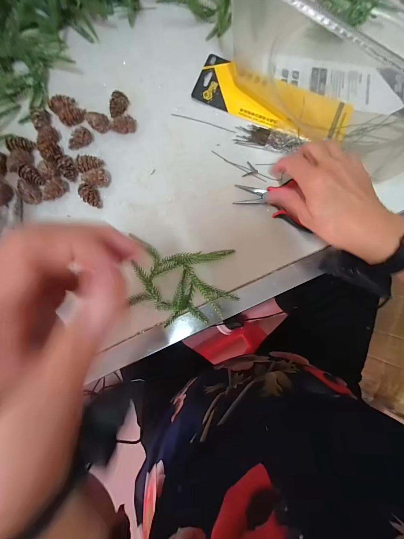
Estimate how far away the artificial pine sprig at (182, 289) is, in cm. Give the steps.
Endpoints: (129, 298), (238, 298)
Actual size ≈ 13.4 cm
Apparent size = 238 - 129 = 109 px
Focal length ≈ 260 px
Distance from the camera = focal length × actual size / apparent size = 260 × 13.4 / 109 = 32.0 cm
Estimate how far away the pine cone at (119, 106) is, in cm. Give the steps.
Endpoints: (118, 90), (118, 117)
Actual size ≈ 3.8 cm
Apparent size = 117 - 90 = 27 px
Distance from the camera = focal length × actual size / apparent size = 260 × 3.8 / 27 = 36.6 cm
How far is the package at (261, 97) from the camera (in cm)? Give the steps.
Endpoints: (199, 76), (346, 130)
Actual size ≈ 22.3 cm
Apparent size = √((346 - 199)² + (130 - 76)²) = 157 px
Distance from the camera = focal length × actual size / apparent size = 260 × 22.3 / 157 = 36.9 cm
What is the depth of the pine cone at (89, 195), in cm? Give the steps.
Endpoints: (79, 184), (101, 207)
Actual size ≈ 4.2 cm
Apparent size = √((101 - 79)² + (207 - 184)²) = 32 px
Distance from the camera = focal length × actual size / apparent size = 260 × 4.2 / 32 = 34.1 cm
